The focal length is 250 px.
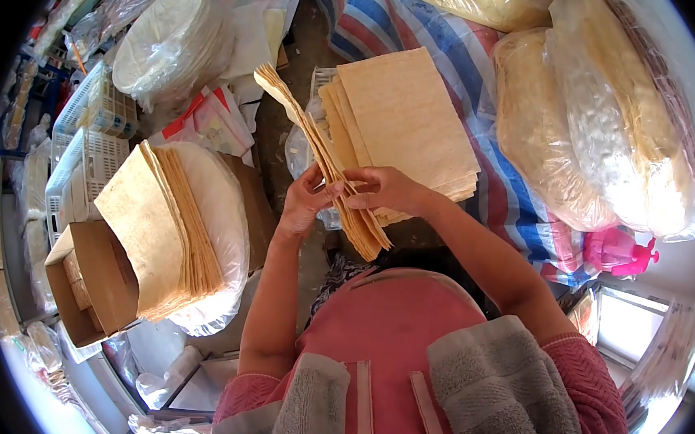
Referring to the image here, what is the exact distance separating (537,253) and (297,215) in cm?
80.7

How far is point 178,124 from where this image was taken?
39.24 inches

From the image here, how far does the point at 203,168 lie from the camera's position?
599 millimetres

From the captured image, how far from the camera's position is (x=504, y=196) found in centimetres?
76.7

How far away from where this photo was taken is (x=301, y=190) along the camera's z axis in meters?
0.380

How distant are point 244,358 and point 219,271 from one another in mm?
364

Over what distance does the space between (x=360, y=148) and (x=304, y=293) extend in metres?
1.087

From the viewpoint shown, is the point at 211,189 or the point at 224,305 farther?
the point at 224,305

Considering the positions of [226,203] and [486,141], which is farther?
[486,141]

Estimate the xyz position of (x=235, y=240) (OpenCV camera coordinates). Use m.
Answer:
(-0.288, 0.060, 0.593)

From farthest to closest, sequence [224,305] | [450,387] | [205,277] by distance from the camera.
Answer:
[224,305] > [205,277] > [450,387]

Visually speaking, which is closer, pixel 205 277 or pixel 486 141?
pixel 205 277

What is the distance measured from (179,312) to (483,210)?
45.04 inches

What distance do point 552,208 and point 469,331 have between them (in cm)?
58.2

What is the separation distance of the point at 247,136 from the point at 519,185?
1.115m

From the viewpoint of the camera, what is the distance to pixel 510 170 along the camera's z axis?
641 millimetres

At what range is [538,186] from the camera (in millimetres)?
501

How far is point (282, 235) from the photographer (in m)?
0.368

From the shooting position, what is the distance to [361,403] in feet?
0.553

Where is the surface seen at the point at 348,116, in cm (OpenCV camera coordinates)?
(0.2, -27.5, 64.7)

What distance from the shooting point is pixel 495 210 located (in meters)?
0.827

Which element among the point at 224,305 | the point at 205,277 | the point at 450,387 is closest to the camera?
the point at 450,387

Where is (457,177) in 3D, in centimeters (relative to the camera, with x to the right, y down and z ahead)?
(30.1, -10.8, 63.1)
